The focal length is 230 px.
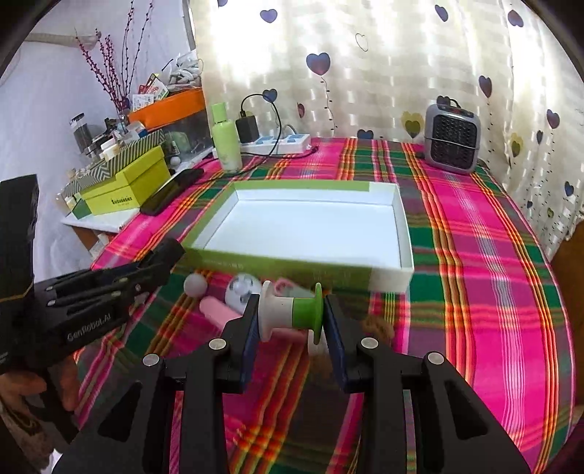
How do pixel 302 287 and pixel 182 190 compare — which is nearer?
pixel 302 287

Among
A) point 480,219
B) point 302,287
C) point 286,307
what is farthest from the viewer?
point 480,219

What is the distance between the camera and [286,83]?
0.51 m

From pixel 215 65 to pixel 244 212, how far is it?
53.9 cm

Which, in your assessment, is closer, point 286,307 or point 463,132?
point 286,307

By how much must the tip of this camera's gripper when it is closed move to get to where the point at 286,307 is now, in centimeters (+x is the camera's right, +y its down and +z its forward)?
(-0.3, -0.6, -2.3)

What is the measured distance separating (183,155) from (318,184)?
51.0 centimetres

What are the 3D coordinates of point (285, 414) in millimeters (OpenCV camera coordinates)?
(-4, 125, 131)

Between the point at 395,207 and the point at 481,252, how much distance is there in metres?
0.13

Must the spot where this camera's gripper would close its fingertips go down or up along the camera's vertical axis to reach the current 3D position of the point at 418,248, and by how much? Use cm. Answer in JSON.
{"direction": "up", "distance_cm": 3.2}

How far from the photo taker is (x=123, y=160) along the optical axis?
0.38 m

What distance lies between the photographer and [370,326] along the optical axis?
15.3 centimetres

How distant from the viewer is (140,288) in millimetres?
140

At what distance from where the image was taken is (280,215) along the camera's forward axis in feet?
1.00

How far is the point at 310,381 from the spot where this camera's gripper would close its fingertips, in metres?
0.07

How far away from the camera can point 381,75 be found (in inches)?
16.19

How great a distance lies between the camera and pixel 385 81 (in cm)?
42.1

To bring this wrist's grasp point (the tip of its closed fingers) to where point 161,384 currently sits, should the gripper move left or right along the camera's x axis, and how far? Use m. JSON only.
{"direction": "left", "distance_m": 0.045}

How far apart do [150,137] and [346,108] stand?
20.42 inches

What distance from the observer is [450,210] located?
267mm

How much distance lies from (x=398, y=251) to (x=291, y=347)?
0.499ft

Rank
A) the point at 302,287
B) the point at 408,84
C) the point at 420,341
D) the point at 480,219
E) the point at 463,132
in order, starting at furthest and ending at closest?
the point at 408,84
the point at 463,132
the point at 480,219
the point at 302,287
the point at 420,341

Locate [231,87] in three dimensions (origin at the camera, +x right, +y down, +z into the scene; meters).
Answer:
(-0.181, -0.480, 0.544)

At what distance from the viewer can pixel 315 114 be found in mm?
536

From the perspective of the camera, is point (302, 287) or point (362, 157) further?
point (362, 157)

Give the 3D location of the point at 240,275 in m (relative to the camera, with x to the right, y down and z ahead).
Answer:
(-0.049, 0.030, 0.215)

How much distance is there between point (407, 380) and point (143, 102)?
788mm
